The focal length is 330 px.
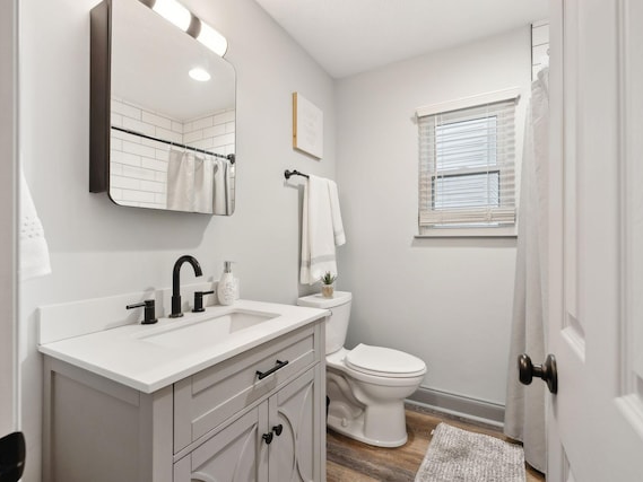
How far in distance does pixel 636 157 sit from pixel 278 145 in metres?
1.78

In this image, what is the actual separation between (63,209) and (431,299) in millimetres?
2025

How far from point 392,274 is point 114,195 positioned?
180 centimetres

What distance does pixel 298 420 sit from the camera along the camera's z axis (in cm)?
121

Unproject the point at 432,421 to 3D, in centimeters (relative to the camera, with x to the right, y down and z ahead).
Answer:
(69, 113, 207)

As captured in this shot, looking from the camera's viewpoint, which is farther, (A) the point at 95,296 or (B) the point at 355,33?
(B) the point at 355,33

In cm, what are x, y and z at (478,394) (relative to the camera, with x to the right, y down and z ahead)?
(99, 97, 210)

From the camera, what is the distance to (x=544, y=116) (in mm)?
1516

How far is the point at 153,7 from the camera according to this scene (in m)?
1.21

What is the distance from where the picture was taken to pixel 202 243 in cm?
144

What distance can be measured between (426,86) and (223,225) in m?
1.67

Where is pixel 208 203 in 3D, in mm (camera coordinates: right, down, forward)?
(-483, -160, 1396)

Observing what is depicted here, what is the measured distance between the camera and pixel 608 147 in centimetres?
38

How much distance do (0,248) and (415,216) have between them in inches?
87.2

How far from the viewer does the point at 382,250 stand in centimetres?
240

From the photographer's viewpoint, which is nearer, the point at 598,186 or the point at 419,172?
the point at 598,186

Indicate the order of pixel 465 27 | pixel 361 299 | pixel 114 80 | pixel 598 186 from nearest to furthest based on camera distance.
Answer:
pixel 598 186, pixel 114 80, pixel 465 27, pixel 361 299

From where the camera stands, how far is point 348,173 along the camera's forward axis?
2536 mm

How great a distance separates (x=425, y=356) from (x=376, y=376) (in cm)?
65

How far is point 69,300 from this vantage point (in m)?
1.00

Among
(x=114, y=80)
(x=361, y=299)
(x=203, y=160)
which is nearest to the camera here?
(x=114, y=80)

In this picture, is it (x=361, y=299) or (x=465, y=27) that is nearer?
(x=465, y=27)

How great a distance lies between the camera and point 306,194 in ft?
6.83
